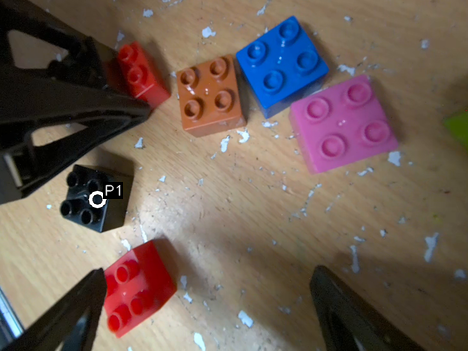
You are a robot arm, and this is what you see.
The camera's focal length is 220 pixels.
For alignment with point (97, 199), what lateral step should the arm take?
Estimate: 6.2 cm left.
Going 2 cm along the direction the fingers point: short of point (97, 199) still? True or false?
True.
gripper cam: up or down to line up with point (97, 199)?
Up, in the camera frame.
